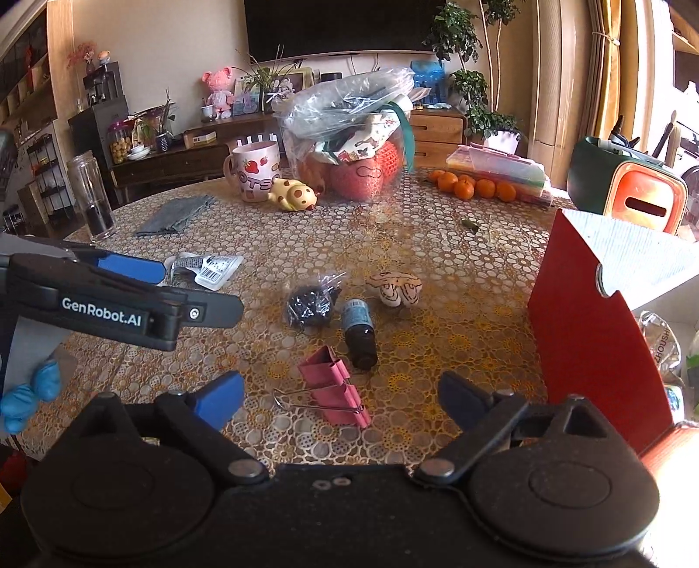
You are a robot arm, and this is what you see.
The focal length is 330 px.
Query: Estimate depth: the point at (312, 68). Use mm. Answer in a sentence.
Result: It's 1664 mm away.
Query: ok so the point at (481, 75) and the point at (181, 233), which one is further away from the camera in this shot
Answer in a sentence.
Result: The point at (481, 75) is more distant.
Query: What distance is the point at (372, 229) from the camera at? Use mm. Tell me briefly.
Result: Close to 431 mm.
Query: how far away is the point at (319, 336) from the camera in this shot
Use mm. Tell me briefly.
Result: Maybe 283 mm.
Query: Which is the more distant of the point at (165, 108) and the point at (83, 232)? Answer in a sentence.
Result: My answer is the point at (165, 108).
